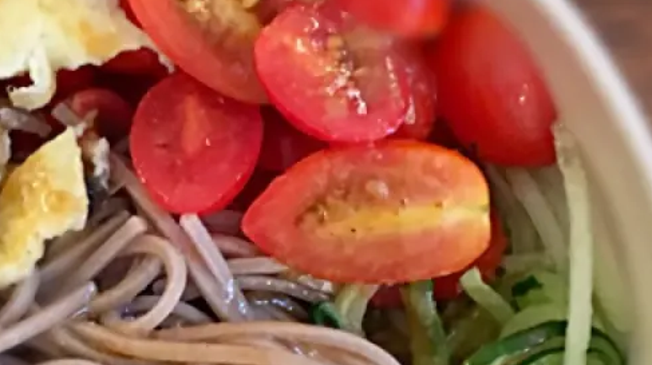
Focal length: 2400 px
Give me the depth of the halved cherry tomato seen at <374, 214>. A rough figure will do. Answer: 303 mm
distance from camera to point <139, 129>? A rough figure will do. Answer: 310 mm
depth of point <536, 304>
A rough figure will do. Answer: 313 mm
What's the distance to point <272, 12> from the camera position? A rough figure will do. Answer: 305 mm
